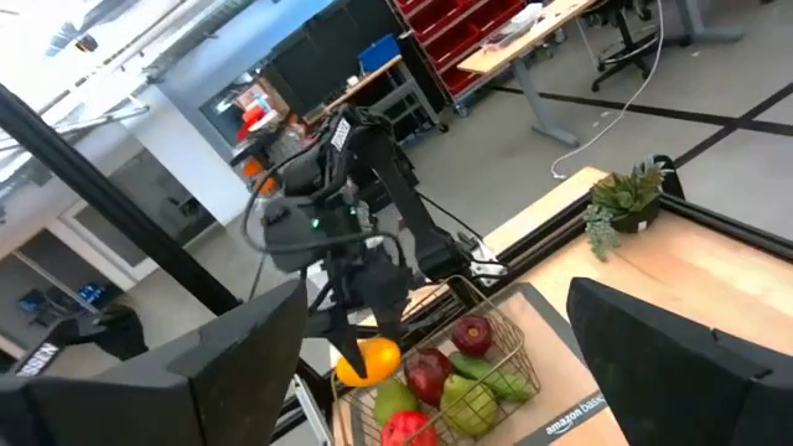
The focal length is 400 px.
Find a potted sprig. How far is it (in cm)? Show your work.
Location: (623, 208)
Opposite edges: (604, 178), (643, 228)
Span in pixels = sqrt((643 - 604)^2 + (228 - 178)^2) = 63 px
Actual span ≈ 10.5 cm
Depth = focal length * actual span / span in pixels = 400 * 10.5 / 63 = 66.7 cm
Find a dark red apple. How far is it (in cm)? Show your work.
Location: (428, 364)
Opposite edges: (417, 396), (435, 348)
Span in pixels = sqrt((435 - 417)^2 + (396 - 348)^2) = 51 px
Actual span ≈ 7.9 cm
Depth = focal length * actual span / span in pixels = 400 * 7.9 / 51 = 62.0 cm
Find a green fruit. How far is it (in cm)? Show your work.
Location: (394, 400)
Opposite edges: (374, 407), (411, 391)
Span in pixels = sqrt((411 - 374)^2 + (407 - 391)^2) = 40 px
Actual span ≈ 6.4 cm
Depth = focal length * actual span / span in pixels = 400 * 6.4 / 40 = 64.0 cm
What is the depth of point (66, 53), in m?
3.477
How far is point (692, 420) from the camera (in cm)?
6.7
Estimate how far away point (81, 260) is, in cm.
483.4
